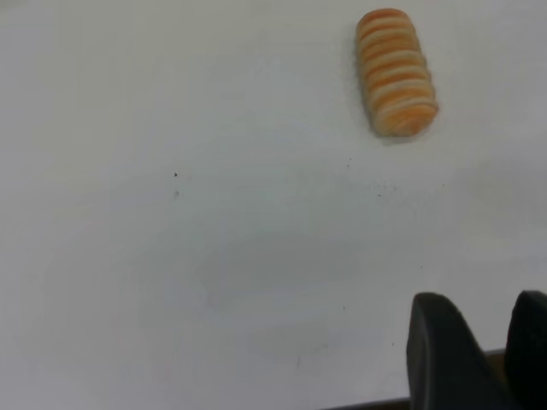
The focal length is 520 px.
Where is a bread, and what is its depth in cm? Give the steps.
Pixel: (396, 73)
Edge pixels: (361, 81), (427, 64)
Apparent span = √((427 - 361)² + (81 - 64)²) = 68 px
Real span ≈ 6.3 cm
Depth = focal length × real span / apparent span = 520 × 6.3 / 68 = 48.2 cm
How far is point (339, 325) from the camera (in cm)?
42.4
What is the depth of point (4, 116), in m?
0.541
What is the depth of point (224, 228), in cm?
47.0
